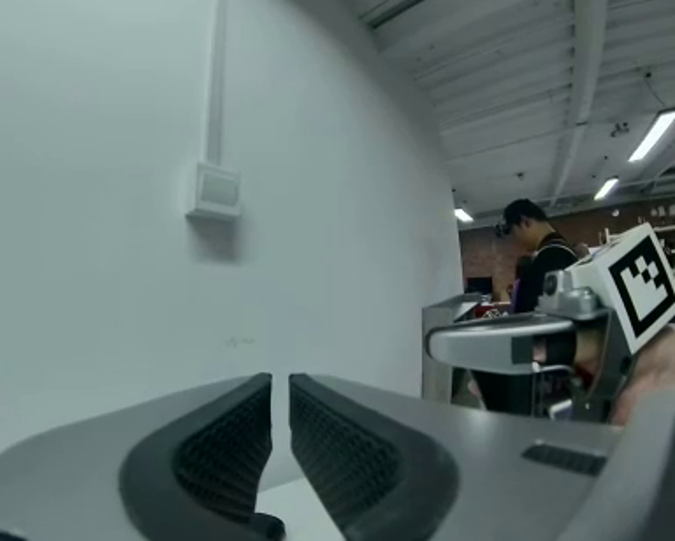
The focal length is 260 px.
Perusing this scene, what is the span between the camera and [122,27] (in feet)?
0.829

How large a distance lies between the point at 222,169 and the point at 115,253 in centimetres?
21.8

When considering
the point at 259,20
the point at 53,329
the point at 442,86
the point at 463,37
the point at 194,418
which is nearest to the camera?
the point at 194,418

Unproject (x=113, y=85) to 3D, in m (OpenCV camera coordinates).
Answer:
(-0.337, -0.297, 0.261)

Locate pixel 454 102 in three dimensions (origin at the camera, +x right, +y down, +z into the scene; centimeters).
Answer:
(106.4, -138.7, 202.5)

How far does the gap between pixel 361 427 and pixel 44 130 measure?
1.542 feet

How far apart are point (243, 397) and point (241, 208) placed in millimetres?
436

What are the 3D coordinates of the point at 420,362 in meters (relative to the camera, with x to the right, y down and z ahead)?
(0.386, 0.415, 1.202)

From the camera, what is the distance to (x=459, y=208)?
496.5 cm

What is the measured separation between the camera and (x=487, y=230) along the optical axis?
19.224 ft

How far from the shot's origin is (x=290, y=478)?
20.89 inches

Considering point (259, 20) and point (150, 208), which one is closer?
point (150, 208)

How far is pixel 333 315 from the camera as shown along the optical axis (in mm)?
683

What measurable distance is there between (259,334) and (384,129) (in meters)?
1.000

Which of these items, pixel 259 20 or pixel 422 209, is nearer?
pixel 259 20

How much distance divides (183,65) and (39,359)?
553 millimetres

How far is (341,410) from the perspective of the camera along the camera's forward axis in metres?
0.083

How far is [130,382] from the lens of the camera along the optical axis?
292 mm

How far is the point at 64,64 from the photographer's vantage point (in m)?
0.190

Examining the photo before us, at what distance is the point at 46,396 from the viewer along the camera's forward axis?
0.194 metres

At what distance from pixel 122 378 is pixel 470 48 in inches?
91.25

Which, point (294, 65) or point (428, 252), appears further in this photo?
point (428, 252)

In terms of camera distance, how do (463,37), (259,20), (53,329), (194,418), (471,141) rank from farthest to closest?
(471,141), (463,37), (259,20), (53,329), (194,418)
